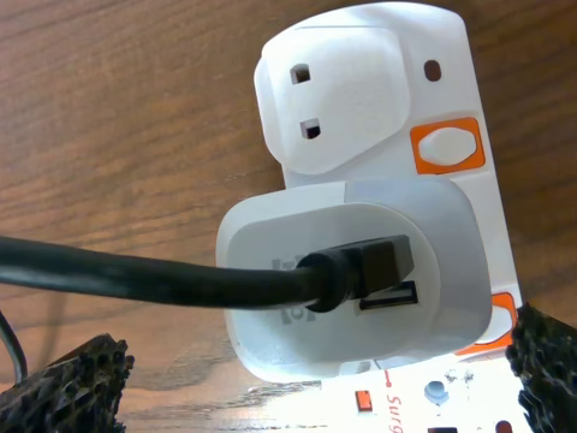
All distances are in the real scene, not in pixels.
How far off is the point at column 436, row 126 from the point at column 442, row 270?
2.1 in

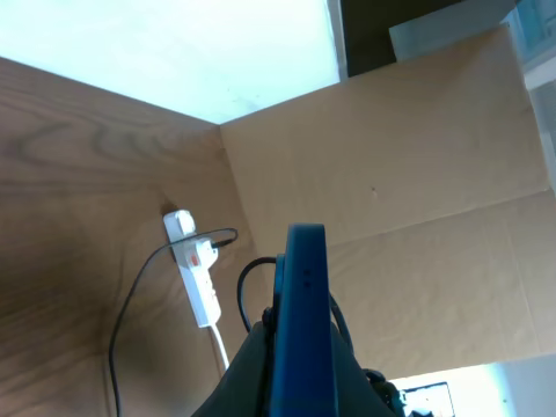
How far off is the point at column 335, row 232 from the point at column 51, row 180?
27.5 in

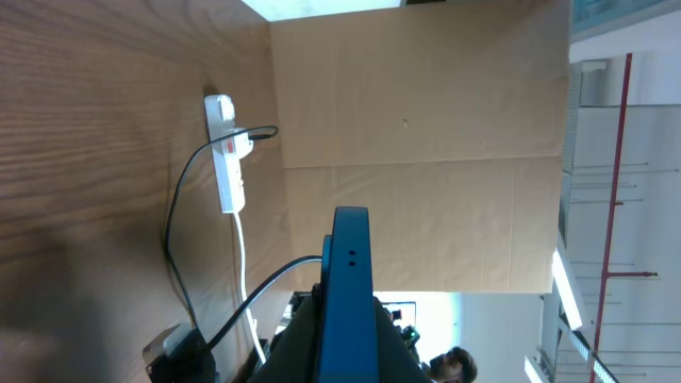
How far off is the point at column 483, row 255 from the point at column 110, row 355?
35.5 in

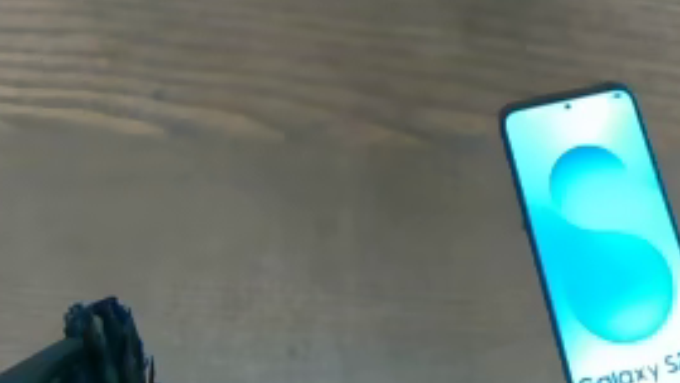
How far off is the point at column 195, row 187 from the point at column 346, row 142?
3.1 in

